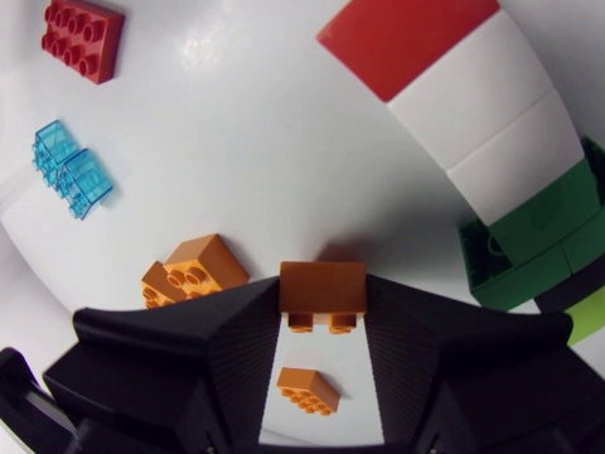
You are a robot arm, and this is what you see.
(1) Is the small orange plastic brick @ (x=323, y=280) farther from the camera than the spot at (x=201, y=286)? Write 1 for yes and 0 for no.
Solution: 0
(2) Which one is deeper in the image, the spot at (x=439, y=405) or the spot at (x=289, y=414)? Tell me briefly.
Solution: That would be the spot at (x=289, y=414).
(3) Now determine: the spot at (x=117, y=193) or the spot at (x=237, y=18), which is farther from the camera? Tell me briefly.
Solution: Looks like the spot at (x=117, y=193).
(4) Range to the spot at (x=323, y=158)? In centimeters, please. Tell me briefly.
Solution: It's roughly 9.5 cm from the lens.
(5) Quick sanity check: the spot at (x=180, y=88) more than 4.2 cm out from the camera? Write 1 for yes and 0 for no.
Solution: 1
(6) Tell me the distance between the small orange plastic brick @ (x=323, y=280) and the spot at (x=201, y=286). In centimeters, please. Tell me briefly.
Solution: Best guess: 6.7 cm.
